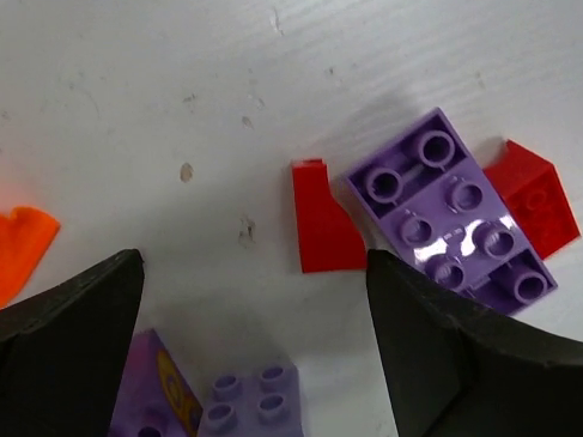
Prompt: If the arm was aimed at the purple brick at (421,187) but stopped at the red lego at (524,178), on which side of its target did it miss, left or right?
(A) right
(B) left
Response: A

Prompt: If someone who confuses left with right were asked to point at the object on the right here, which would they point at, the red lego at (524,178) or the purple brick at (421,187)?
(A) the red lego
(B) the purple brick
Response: B

